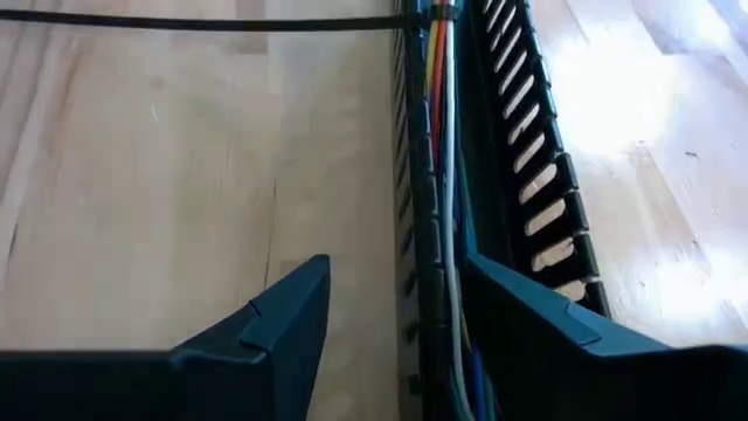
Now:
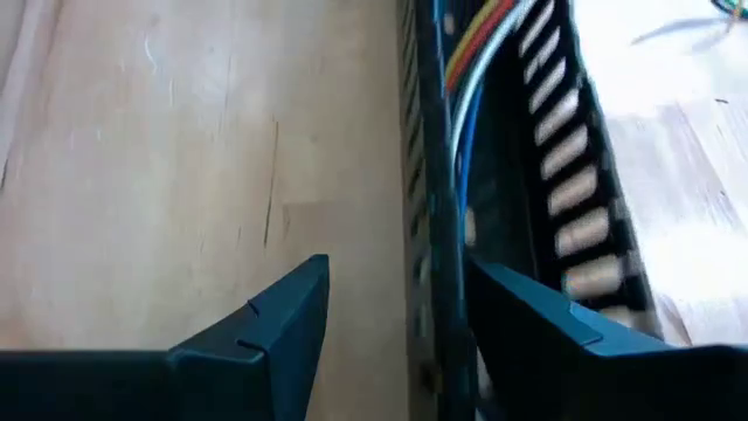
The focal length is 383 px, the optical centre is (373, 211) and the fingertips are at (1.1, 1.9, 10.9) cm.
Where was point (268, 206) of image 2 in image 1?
[266, 263]
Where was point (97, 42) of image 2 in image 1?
[105, 106]
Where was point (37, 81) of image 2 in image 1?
[47, 153]
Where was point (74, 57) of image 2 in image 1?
[82, 123]
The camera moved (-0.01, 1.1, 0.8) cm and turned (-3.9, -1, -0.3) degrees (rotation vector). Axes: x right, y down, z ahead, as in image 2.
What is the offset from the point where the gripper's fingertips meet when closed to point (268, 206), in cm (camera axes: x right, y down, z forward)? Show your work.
Match in image 1: (266, 263)
Lens distortion: small
Corrected for the turn = (266, 263) rotated by (3.9, 1, 0.3) degrees = (274, 236)
Shift in y = 236 - 206 = 30 px
Pixels from centre = 236 - 211 = 25 px
Depth = (focal length * move down - pixels from centre * move ahead) / shift = (383 * 1.1 - 25 * 0.8) / 30 = (421.3 - 20) / 30 = 401.3 / 30 = 13.4 cm
Right of the camera = (x - centre x) * depth / focal length = (268 - 373) * 13.4 / 383 = -3.7 cm
Down from the camera = (y - centre y) * depth / focal length = (206 - 211) * 13.4 / 383 = -0.2 cm
Offset = (right, down, depth) - fingertips = (-3.7, -0.2, 13.4) - (1.1, 1.9, 10.9) = (-4.8, -2.1, 2.5) cm
Would the fingertips close on that exact spot? no
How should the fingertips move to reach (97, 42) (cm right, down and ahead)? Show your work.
Match in image 1: (105, 106)
Lens distortion: small
Corrected for the turn = (105, 106) rotated by (3.9, 1, 0.3) degrees = (110, 77)
Shift in y = 77 - 42 = 35 px
Pixels from centre = 77 - 211 = -134 px
Depth = (focal length * move down - pixels from centre * move ahead) / shift = (383 * 1.1 - (-134) * 0.8) / 35 = (421.3 - (-107.2)) / 35 = 528.5 / 35 = 15.1 cm
Right of the camera: about -11.1 cm
Down from the camera: about -6.7 cm
Offset = (right, down, depth) - fingertips = (-11.1, -6.7, 15.1) - (1.1, 1.9, 10.9) = (-12.2, -8.6, 4.2) cm
Would the fingertips close on that exact spot? no
